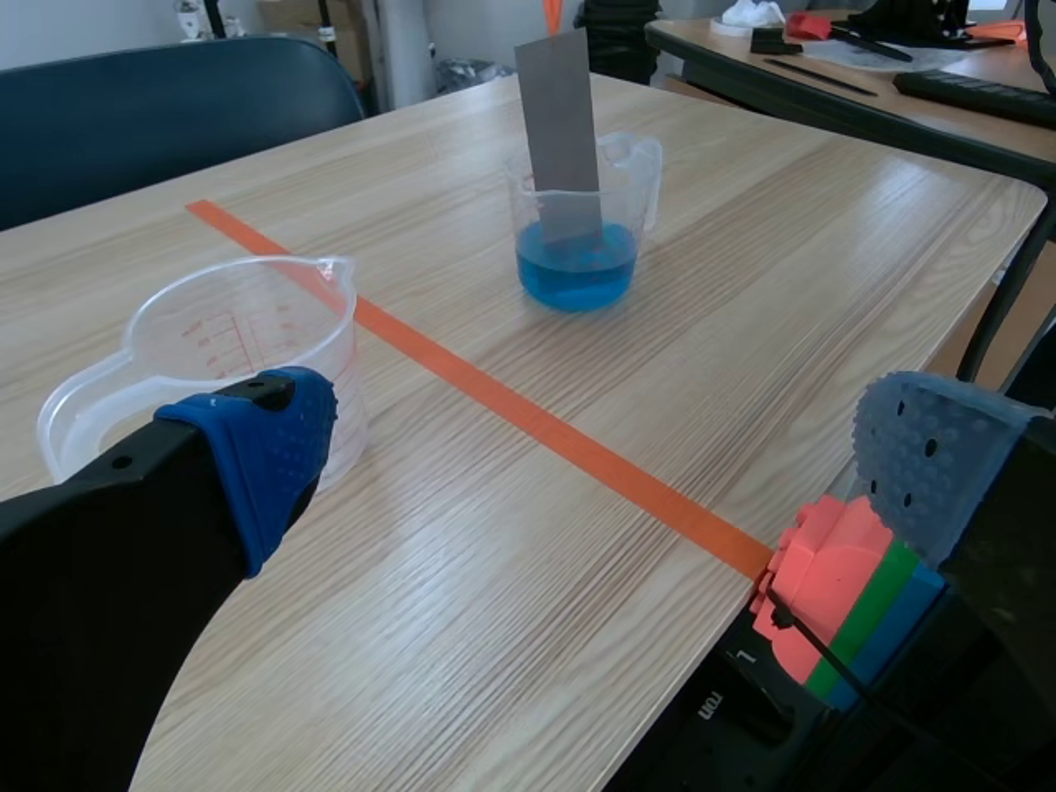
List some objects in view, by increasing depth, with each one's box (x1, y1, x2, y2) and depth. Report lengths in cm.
orange tape strip: [186, 201, 772, 579]; 28.2 cm
clear plastic measuring cup: [38, 256, 366, 488]; 29.5 cm
gray rectangular plate: [515, 30, 601, 241]; 35.3 cm
clear plastic measuring cup: [507, 132, 663, 310]; 38.9 cm
blue liquid: [516, 221, 637, 312]; 39.7 cm
dark blue chair: [0, 36, 363, 231]; 60.6 cm
black keyboard: [894, 71, 1056, 129]; 72.9 cm

